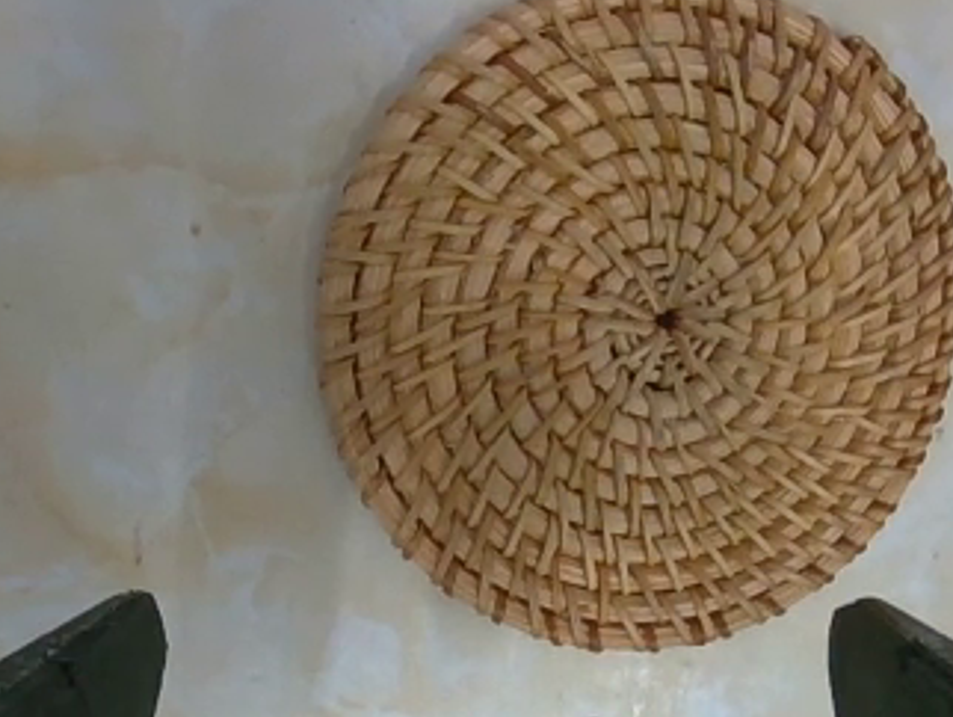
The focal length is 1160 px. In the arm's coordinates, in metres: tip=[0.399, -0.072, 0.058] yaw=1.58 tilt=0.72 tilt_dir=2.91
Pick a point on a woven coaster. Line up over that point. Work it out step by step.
Woven coaster: at (640, 265)
Going straight down, the gripper lands at: (452, 561)
Gap right in the picture ≈ 0.030 m
Gap up in the picture ≈ 0.047 m
Picture right, in the arm's axes = (cos(yaw), sin(yaw)) = (cos(1.58), sin(1.58)) = (-0.009, 1.000)
Picture up, in the arm's axes = (-sin(yaw), cos(yaw)) = (-1.000, -0.009)
Move = gap right × picture right + gap up × picture up = 0.030 × (-0.009, 1.000) + 0.047 × (-1.000, -0.009) = (-0.047, 0.030) m
New position = tip + move = (0.399, -0.072) + (-0.047, 0.030) = (0.352, -0.042) m
Distance to move = √((-0.047)² + 0.030²) = 0.056 m
Lined up before moving (within 0.02 m)? 0.056 ≥ 0.02, so no
